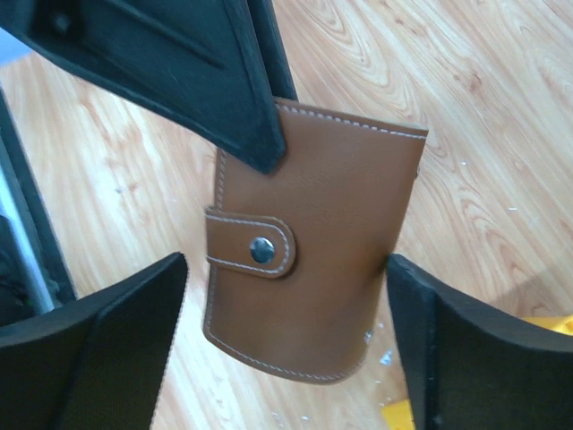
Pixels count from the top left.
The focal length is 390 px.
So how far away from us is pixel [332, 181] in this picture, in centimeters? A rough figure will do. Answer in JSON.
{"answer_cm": 13}

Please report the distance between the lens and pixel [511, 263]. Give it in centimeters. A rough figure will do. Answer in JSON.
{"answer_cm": 35}

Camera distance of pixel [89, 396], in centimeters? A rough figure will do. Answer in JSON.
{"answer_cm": 8}

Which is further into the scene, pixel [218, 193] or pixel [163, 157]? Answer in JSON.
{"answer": "pixel [163, 157]"}

